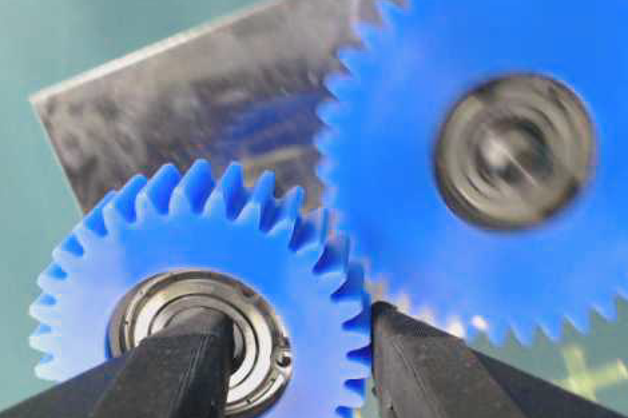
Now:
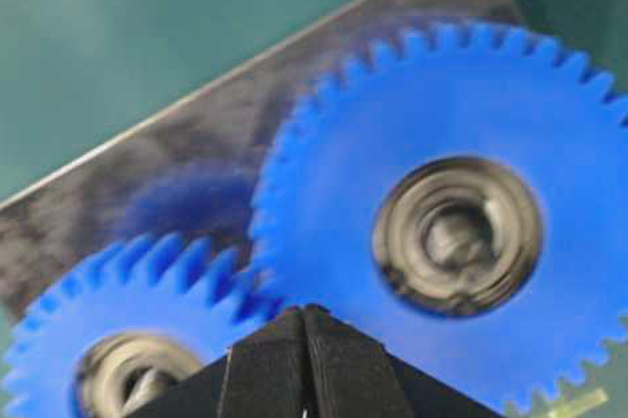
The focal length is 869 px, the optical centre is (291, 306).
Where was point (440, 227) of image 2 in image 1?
[498, 142]
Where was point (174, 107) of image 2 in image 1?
[265, 11]
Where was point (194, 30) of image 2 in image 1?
out of view
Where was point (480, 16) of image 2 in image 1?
out of view
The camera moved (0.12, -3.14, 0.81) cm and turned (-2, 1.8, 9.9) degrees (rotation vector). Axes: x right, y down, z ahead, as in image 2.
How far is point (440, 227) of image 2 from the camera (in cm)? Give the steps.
Match in image 1: (498, 142)
Lens distortion: small
Corrected for the turn = (498, 142) rotated by (2, -1.8, -9.9) degrees = (437, 81)
Disparity in y = 81 − 227 = -146 px
Pixels from centre = 81 − 306 = -225 px
Depth = (focal length × move down − pixels from centre × move ahead) / disparity = (869 × (-3.14) − (-225) × 0.81) / (-146) = (-2728.66 − (-182.25)) / (-146) = -2546.41 / (-146) = 17.4 cm
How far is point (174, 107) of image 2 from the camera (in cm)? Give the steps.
Match in image 1: (265, 11)
Lens distortion: small
Corrected for the turn = (265, 11) rotated by (2, -1.8, -9.9) degrees = (184, -12)
Disparity in y = -12 − 107 = -119 px
Pixels from centre = -12 − 306 = -318 px
Depth = (focal length × move down − pixels from centre × move ahead) / disparity = (869 × (-3.14) − (-318) × 0.81) / (-119) = (-2728.66 − (-257.58)) / (-119) = -2471.08 / (-119) = 20.8 cm
